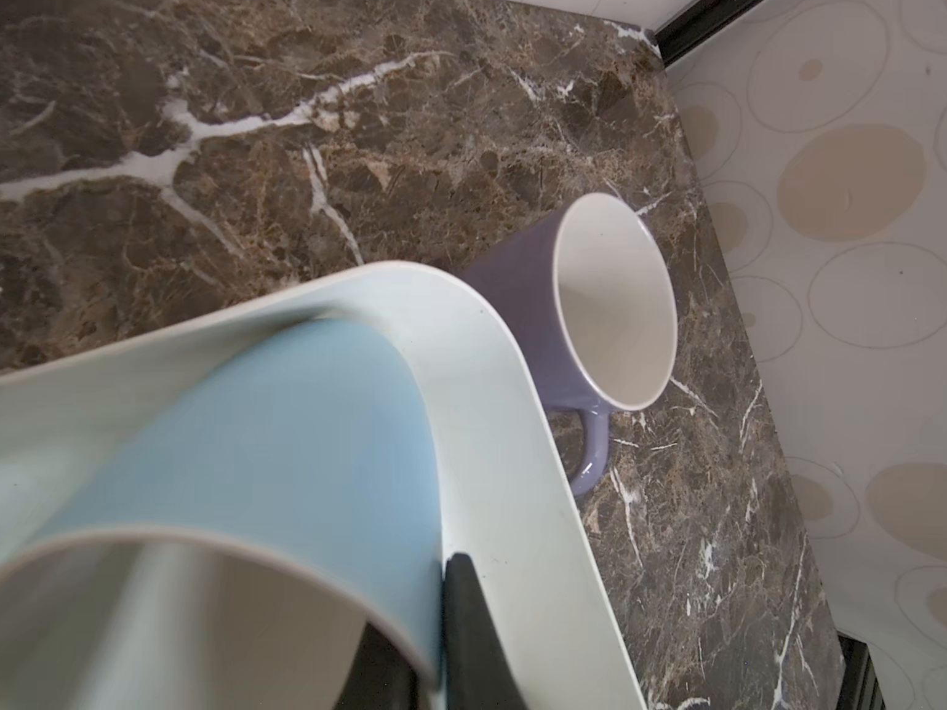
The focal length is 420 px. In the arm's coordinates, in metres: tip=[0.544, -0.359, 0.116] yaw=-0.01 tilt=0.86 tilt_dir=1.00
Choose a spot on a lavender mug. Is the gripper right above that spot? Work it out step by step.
Lavender mug: at (607, 305)
Where the gripper would land: (299, 519)
Offset right in the picture ≈ 0.135 m
Offset up in the picture ≈ 0.093 m
Picture right, in the arm's axes = (cos(yaw), sin(yaw)) = (cos(-0.01), sin(-0.01)) = (1.000, -0.010)
Picture up, in the arm's axes = (-sin(yaw), cos(yaw)) = (0.010, 1.000)
Move = offset right · picture right + offset up · picture up = 0.135 · (1.000, -0.010) + 0.093 · (0.010, 1.000) = (0.136, 0.092) m
New position = tip + move = (0.544, -0.359) + (0.136, 0.092) = (0.680, -0.267) m
Distance to move = √(0.136² + 0.092²) = 0.164 m
Lined up (within 0.02 m)? 0.164 ≥ 0.02, so no
